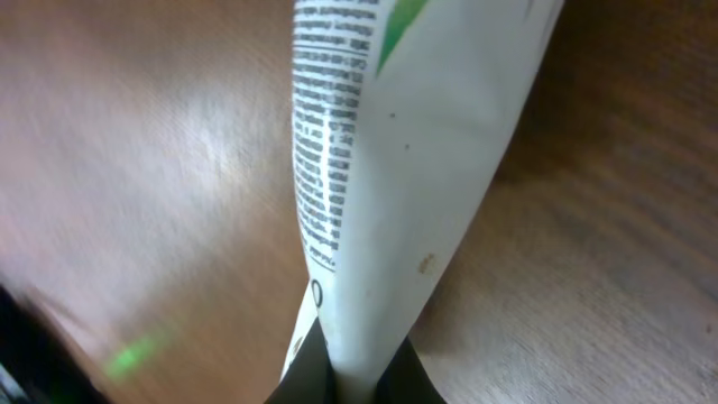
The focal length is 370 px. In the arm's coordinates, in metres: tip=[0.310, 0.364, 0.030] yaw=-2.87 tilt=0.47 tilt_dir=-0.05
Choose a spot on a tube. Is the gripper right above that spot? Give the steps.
Tube: pixel (415, 71)
Spot straight below the gripper: (401, 275)
Gap right in the image: about 0.018 m
Gap up in the image: about 0.064 m
Image right, in the arm's axes = (cos(yaw), sin(yaw)) = (cos(-2.87), sin(-2.87)) = (-0.963, -0.268)
Image up, in the arm's axes = (-sin(yaw), cos(yaw)) = (0.268, -0.963)
Move = gap right * image right + gap up * image up = 0.018 * (-0.963, -0.268) + 0.064 * (0.268, -0.963) = (0.000, -0.066) m
Target = tip + move = (0.310, 0.364) + (0.000, -0.066) = (0.310, 0.298) m
Length of the move = sqrt(0.000^2 + (-0.066)^2) = 0.066 m
Lined up (within 0.02 m)? 0.066 >= 0.02, so no
